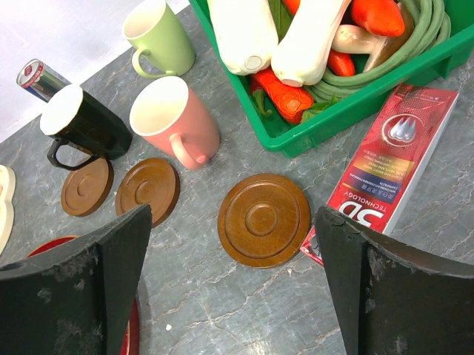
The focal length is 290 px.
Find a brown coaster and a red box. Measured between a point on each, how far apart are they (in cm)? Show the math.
Brown coaster: at (261, 220), depth ≈ 33.0 cm
Red box: at (392, 158), depth ≈ 26.4 cm
Gap in the image plane ≈ 13.2 cm
Depth gap = 33.0 − 26.4 = 6.6 cm
Distance = √(gap in the image plane² + depth gap²) = √(13.2² + 6.6²) = 14.8 cm
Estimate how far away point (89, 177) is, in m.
0.490
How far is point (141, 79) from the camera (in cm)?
55.0
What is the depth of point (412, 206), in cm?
27.6
